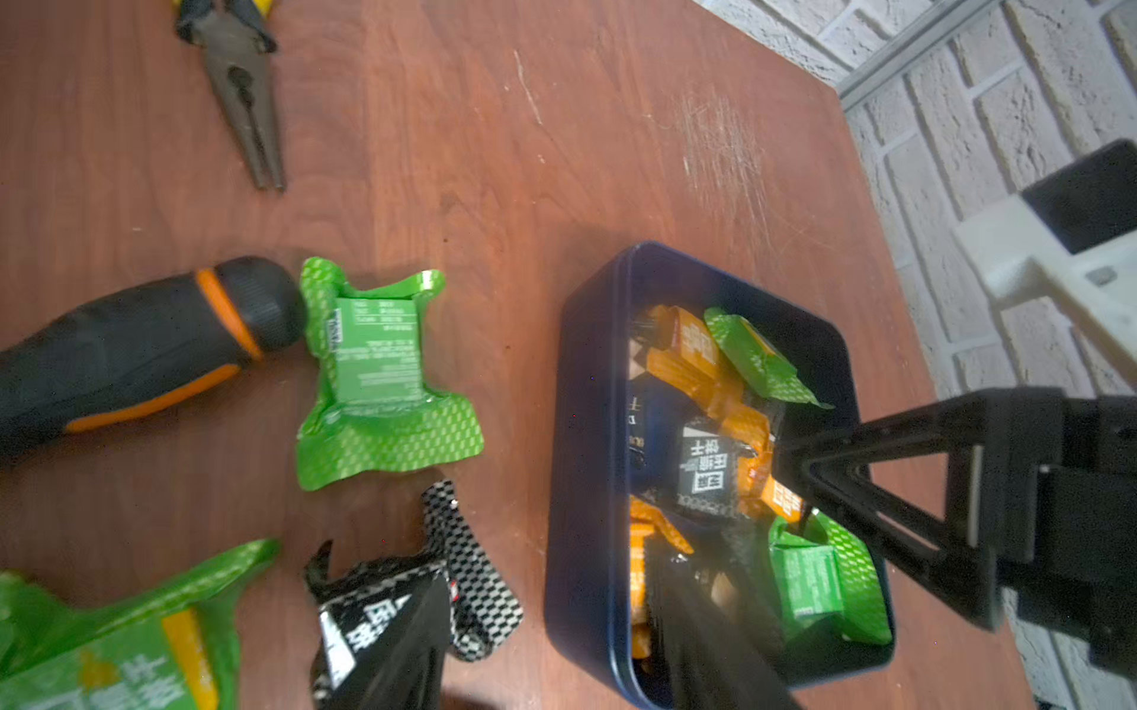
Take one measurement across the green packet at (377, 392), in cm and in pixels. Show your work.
Real size ≈ 8.3 cm
Endpoints: (357, 289), (393, 472)
Apparent size = sqrt((393 - 357)^2 + (472 - 289)^2) = 187 px
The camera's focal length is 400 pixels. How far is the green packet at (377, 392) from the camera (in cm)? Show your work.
Distance from the camera = focal length * real size / apparent size = 400 * 8.3 / 187 = 17.8 cm
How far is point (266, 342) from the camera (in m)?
0.17
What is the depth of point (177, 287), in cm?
15.4
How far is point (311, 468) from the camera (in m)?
0.16
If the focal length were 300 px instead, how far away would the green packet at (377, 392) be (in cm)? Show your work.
Distance from the camera = focal length * real size / apparent size = 300 * 8.3 / 187 = 13.3 cm
